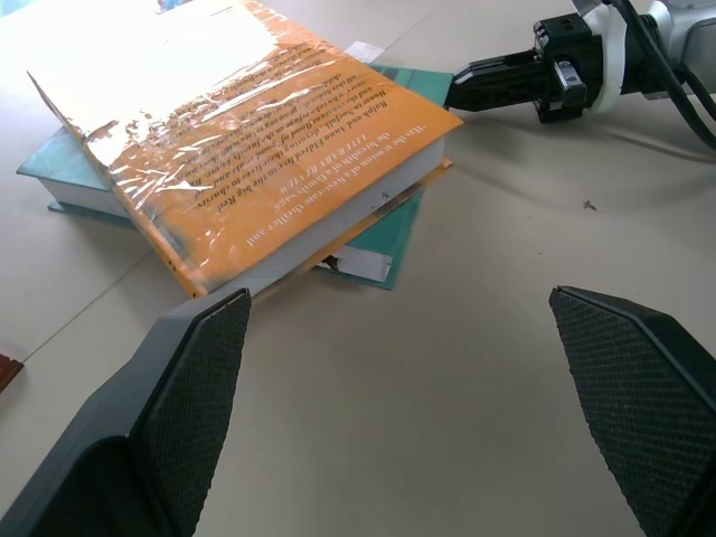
(1) Of the point at (29, 452) and the point at (498, 235), which sits deeper in the scene? Answer in JSON.
Solution: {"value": "point at (498, 235)"}
(2) Depth difference? the point at (303, 134) vs. the point at (238, 313). Measure in centimetres. Answer in JSON.
Solution: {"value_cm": 14.1}
(3) So how far is the point at (29, 452) from the point at (498, 235)? Measure in centimetres. Answer in JSON.
Solution: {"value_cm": 26.0}
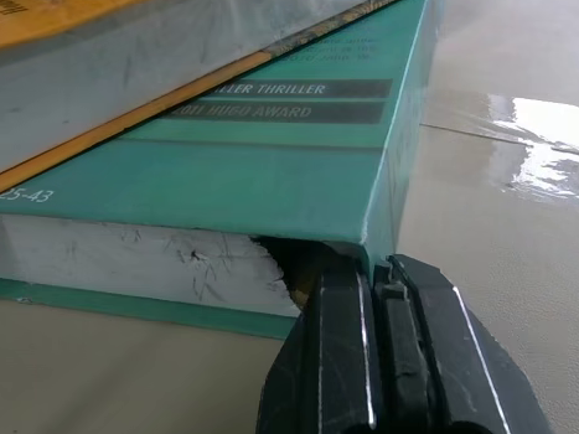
(4) Of the point at (577, 104) and the point at (505, 330), which sits deeper in the scene? Answer in JSON.
Solution: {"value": "point at (577, 104)"}
(5) So how far is the point at (527, 99) from the point at (464, 267)? Measure in centimetres. Answer in JSON.
Solution: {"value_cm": 8.5}
